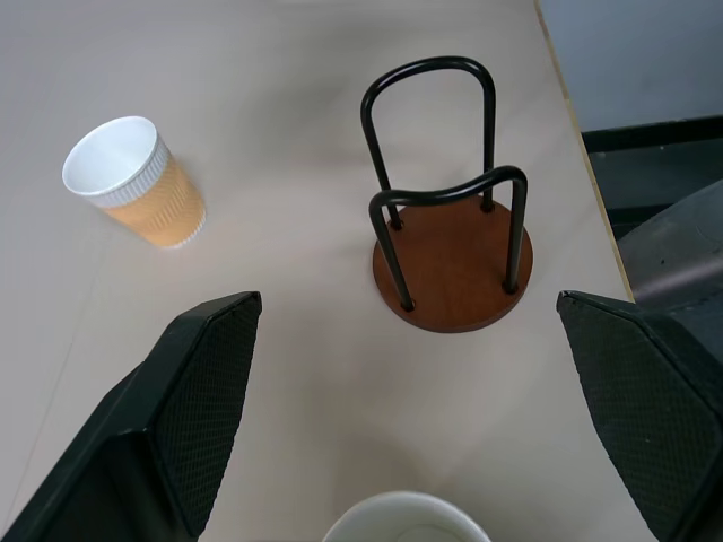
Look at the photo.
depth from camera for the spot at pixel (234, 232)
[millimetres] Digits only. 363
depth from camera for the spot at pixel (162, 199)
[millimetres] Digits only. 324
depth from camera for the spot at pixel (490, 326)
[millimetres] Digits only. 274
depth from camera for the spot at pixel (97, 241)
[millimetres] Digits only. 392
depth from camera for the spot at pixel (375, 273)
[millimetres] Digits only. 302
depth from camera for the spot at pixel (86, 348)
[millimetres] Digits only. 343
